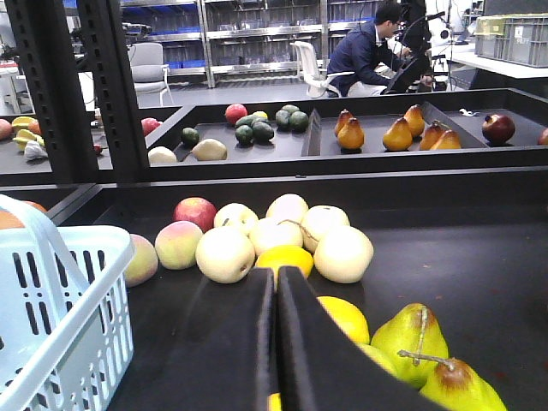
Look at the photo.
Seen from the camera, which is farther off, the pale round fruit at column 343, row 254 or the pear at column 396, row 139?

the pear

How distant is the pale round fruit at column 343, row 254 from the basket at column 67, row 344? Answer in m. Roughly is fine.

approx. 0.36 m

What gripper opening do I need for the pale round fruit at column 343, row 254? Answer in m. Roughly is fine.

approx. 0.07 m

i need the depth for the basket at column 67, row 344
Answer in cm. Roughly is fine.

approx. 32 cm

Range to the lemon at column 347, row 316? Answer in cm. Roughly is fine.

approx. 45 cm

